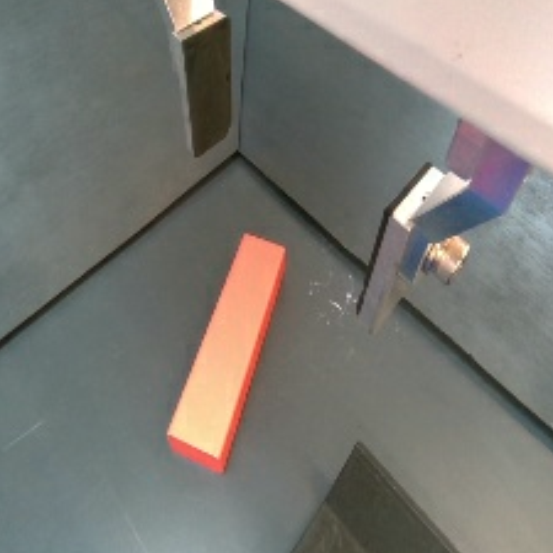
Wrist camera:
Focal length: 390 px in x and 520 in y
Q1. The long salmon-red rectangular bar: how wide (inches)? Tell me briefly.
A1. Approximately 1.7 inches.

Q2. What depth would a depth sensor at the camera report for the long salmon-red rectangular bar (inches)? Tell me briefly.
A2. About 11.5 inches.

